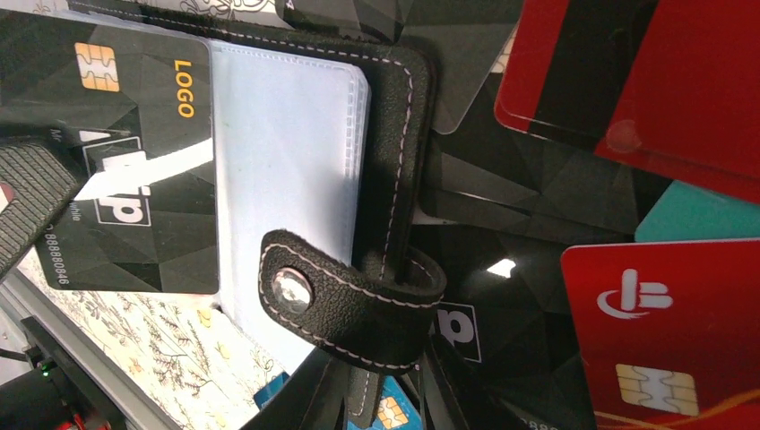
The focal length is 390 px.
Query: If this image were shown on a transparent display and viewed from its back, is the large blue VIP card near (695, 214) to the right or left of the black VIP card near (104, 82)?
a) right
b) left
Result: b) left
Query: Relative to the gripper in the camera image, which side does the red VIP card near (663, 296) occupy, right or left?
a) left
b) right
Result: b) right
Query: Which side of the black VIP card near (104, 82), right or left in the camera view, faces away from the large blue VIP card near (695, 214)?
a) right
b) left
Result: b) left
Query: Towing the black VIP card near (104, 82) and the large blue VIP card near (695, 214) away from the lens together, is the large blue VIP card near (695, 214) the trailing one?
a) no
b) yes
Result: b) yes
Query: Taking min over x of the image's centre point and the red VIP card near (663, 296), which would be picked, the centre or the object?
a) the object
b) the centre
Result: b) the centre
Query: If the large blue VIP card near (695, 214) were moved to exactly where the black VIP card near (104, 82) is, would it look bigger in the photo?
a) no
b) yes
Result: a) no
